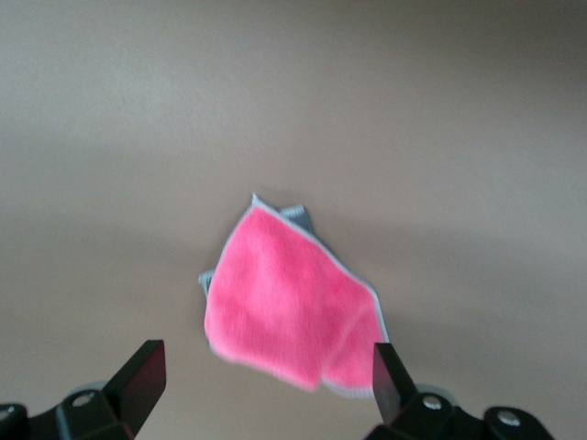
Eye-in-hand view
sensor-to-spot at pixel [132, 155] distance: 0.31 m
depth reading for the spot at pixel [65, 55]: 0.31 m
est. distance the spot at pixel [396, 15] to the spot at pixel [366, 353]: 0.29 m
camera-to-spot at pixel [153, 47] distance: 0.30 m
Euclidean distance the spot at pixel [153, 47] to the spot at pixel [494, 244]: 0.34 m
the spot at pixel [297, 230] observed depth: 0.30 m
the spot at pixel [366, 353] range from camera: 0.32 m
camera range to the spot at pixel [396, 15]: 0.28 m
